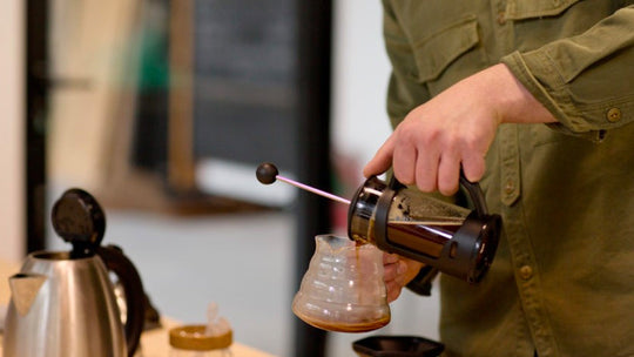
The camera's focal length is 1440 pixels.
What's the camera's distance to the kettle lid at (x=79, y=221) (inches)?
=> 60.4 inches
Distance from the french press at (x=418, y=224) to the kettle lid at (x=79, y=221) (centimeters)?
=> 39.4 centimeters
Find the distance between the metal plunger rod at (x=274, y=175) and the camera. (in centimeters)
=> 138.5 centimeters
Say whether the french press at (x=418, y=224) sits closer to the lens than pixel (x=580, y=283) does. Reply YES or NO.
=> YES
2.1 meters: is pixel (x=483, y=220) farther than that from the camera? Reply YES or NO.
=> NO
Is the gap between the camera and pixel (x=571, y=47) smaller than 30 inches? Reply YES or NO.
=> NO
